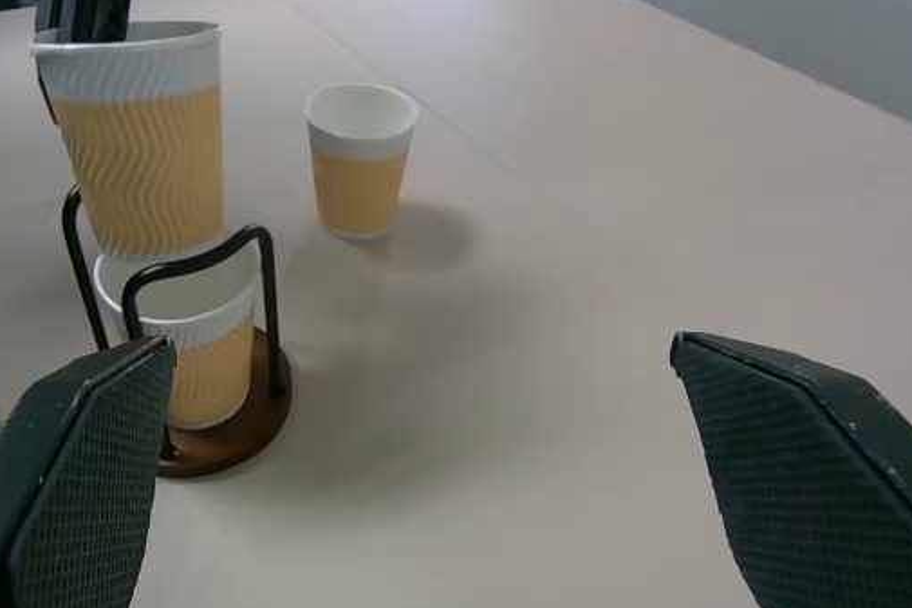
Quick one: is the cup at <360, 121> under 0.97 in wide?
no
what length is the cup at <360, 121>
(Unit: inches)
3.9 in
From where the camera stands, is the holder or the cup at <360, 121> closer?
the holder
